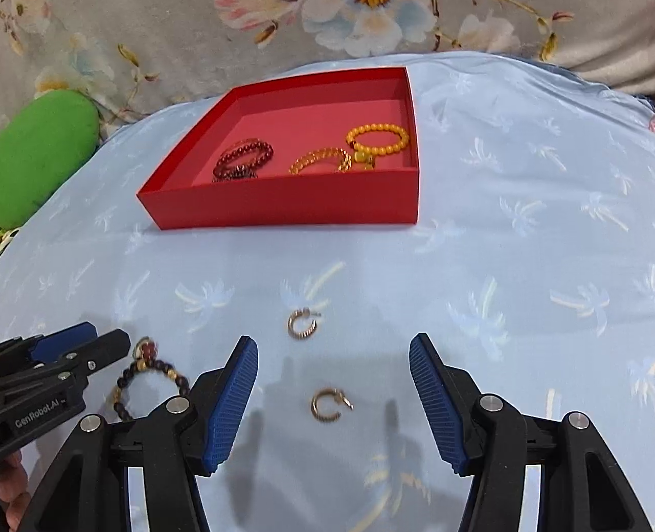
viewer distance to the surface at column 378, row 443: 13.6cm
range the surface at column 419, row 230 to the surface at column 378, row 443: 14.4cm
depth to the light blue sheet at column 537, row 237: 19.7cm
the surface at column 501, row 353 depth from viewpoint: 15.1cm
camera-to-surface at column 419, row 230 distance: 21.8cm
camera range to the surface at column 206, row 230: 25.9cm
